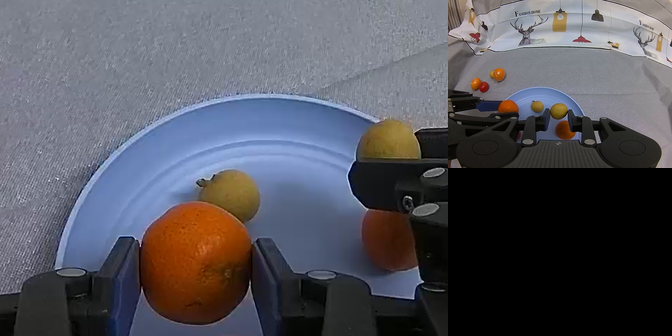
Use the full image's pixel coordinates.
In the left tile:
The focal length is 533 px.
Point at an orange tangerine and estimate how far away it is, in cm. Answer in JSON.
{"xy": [195, 262], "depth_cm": 14.1}
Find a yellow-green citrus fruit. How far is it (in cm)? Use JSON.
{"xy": [387, 141], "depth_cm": 18.9}
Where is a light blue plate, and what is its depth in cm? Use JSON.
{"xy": [155, 159], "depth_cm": 23.6}
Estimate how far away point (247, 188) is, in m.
0.226
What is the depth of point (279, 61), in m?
0.307
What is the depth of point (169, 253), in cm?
14.3
